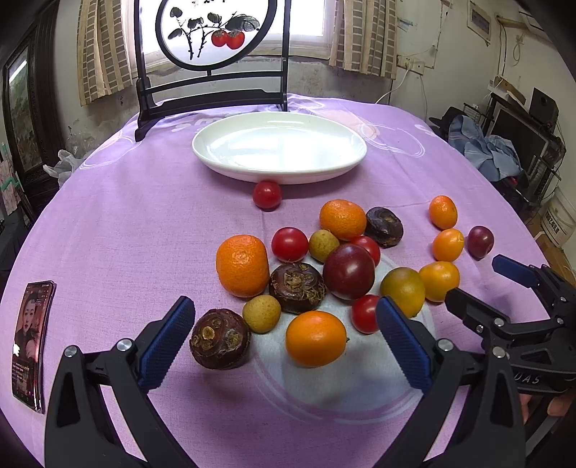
Can the hand, opened 1 inch, get around the small orange fruit located at (342, 218)? Reply YES or NO.
NO
how far away is the red tomato located at (288, 241) from the camera in this shot
(in inches) Reply in plain English.
Depth: 7.1 inches.
Okay, the white oval plate located at (255, 147) versus the small orange fruit located at (342, 218): which one's closer to the camera? Reply in plain English.
The small orange fruit is closer.
